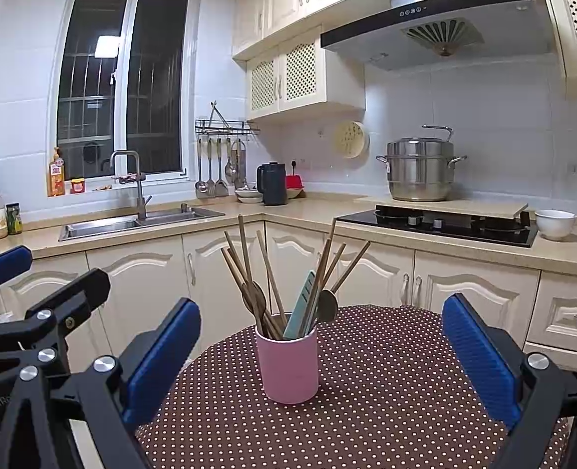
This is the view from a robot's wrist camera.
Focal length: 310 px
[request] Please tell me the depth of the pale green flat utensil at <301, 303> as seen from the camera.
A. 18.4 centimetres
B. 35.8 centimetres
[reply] B
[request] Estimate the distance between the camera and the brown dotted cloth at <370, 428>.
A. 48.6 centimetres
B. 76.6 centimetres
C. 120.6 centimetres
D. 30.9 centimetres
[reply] D
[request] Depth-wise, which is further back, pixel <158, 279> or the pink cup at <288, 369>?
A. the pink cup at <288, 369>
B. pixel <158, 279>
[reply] B
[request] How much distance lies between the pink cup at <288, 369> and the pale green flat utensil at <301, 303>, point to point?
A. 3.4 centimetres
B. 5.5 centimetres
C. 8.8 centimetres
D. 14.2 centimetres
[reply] C
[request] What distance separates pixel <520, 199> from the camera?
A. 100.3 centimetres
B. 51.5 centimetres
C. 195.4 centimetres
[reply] A
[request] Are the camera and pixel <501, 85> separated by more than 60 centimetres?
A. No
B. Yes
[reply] B
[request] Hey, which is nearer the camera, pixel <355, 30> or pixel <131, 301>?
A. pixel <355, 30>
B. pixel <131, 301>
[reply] A
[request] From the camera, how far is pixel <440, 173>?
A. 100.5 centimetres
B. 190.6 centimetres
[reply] A
